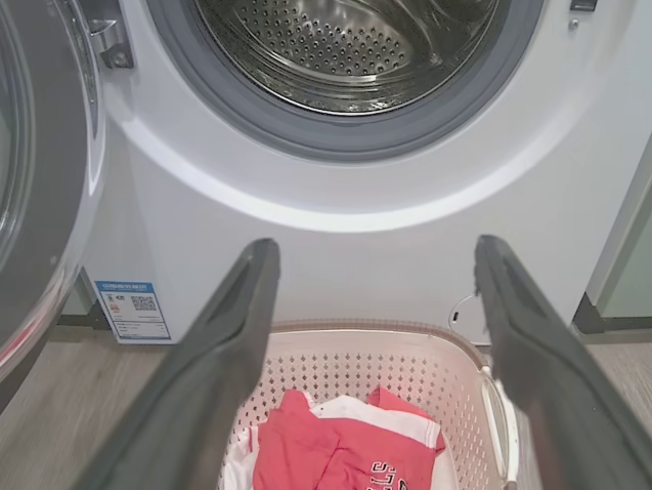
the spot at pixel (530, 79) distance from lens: 17in
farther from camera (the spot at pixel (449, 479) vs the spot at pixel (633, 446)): the spot at pixel (449, 479)
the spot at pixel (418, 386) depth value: 24in
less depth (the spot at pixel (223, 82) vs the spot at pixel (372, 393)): the spot at pixel (223, 82)
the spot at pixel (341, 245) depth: 23in
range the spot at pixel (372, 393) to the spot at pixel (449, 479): 5in
